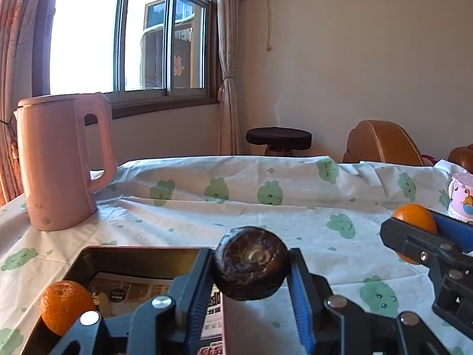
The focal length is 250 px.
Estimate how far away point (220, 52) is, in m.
2.064
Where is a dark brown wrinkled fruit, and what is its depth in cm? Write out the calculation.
Location: (251, 258)
Edges: (215, 265), (288, 260)
Apparent span = sqrt((288 - 215)**2 + (265 - 260)**2) = 73 px
True span ~ 3.3 cm
Depth = focal length * true span / apparent span = 250 * 3.3 / 73 = 11.3 cm
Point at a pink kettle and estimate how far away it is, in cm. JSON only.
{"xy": [58, 183], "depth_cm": 30.4}
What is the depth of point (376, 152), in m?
1.291
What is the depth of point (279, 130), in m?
2.316
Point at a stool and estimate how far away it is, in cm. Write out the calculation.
Location: (280, 140)
Edges: (246, 139), (310, 143)
Apparent span = sqrt((310 - 246)**2 + (143 - 139)**2) = 64 px
True span ~ 57.1 cm
Depth = focal length * true span / apparent span = 250 * 57.1 / 64 = 223.0 cm
